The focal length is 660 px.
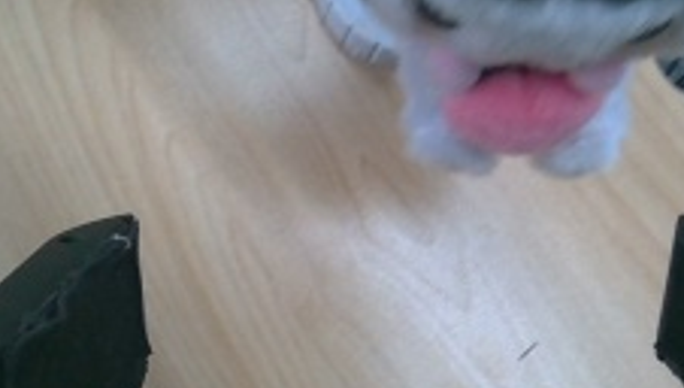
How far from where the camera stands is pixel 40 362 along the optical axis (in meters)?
0.068

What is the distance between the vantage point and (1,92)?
0.674 feet

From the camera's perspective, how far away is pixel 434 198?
0.220 m

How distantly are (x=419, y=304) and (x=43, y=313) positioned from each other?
0.516ft

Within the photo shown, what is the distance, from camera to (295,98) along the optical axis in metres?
0.217

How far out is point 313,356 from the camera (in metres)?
0.209

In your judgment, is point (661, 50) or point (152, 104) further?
point (152, 104)

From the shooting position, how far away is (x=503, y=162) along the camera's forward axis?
0.736ft

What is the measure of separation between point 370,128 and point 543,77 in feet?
0.332

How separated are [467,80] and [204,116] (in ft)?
0.365

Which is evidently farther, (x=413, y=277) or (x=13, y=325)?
(x=413, y=277)

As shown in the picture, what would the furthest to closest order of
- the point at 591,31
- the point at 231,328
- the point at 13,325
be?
1. the point at 231,328
2. the point at 591,31
3. the point at 13,325

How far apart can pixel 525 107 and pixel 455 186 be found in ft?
0.324

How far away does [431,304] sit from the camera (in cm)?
21.6

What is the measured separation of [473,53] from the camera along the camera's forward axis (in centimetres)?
10.8

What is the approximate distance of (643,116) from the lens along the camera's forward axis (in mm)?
233

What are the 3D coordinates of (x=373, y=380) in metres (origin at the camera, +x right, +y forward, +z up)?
(0.010, 0.211, -0.060)

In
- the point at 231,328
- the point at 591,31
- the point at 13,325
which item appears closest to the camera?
the point at 13,325

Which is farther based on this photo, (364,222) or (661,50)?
(364,222)

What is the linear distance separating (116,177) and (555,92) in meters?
0.140

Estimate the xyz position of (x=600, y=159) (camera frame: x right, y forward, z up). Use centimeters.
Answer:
(5.6, 14.3, 0.8)

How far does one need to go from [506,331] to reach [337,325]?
0.057 meters

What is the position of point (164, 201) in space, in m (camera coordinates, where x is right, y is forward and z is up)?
(-0.056, 0.208, -0.003)
